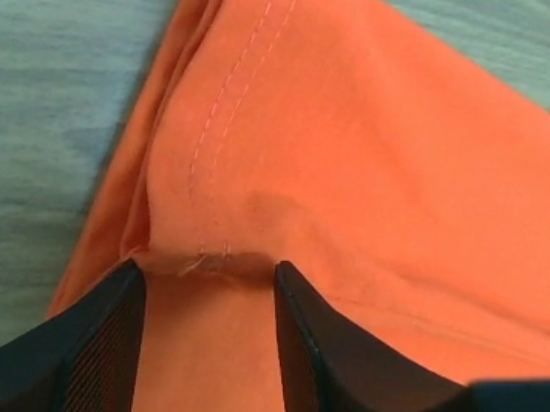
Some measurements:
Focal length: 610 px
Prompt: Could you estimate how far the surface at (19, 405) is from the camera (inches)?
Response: Maybe 2.5in.

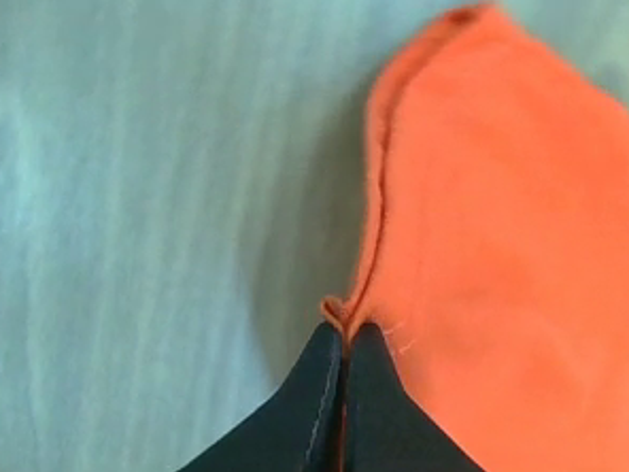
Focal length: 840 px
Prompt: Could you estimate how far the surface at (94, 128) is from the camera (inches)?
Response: Maybe 9.3in.

